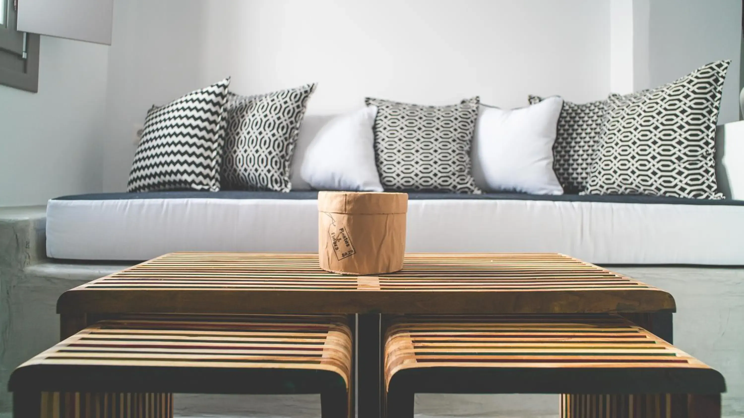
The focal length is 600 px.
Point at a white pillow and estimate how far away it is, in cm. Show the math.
Position in the image: (517, 148)
Edges: (498, 191), (548, 97)
Size in pixels = √((548 - 498)² + (191 - 97)²) = 106 px
Actual size ≈ 41.4 cm
Distance = focal length × actual size / size in pixels = 600 × 41.4 / 106 = 234.3 cm
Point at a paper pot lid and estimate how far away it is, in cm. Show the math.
Position in the image: (362, 203)
Edges: (318, 202), (408, 203)
Size in pixels = √((408 - 318)² + (203 - 202)²) = 90 px
Actual size ≈ 17.2 cm
Distance = focal length × actual size / size in pixels = 600 × 17.2 / 90 = 114.7 cm
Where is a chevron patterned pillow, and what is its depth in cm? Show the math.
Position in the image: (182, 143)
Edges: (146, 190), (228, 77)
Size in pixels = √((228 - 146)² + (190 - 77)²) = 140 px
Actual size ≈ 50.7 cm
Distance = focal length × actual size / size in pixels = 600 × 50.7 / 140 = 217.3 cm
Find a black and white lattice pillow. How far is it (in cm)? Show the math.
Position in the image: (663, 139)
Edges: (588, 194), (730, 62)
Size in pixels = √((730 - 588)² + (194 - 62)²) = 194 px
Actual size ≈ 66.3 cm
Distance = focal length × actual size / size in pixels = 600 × 66.3 / 194 = 205.1 cm
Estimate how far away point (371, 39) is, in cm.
283.9
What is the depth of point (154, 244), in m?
1.78
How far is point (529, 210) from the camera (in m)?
1.80
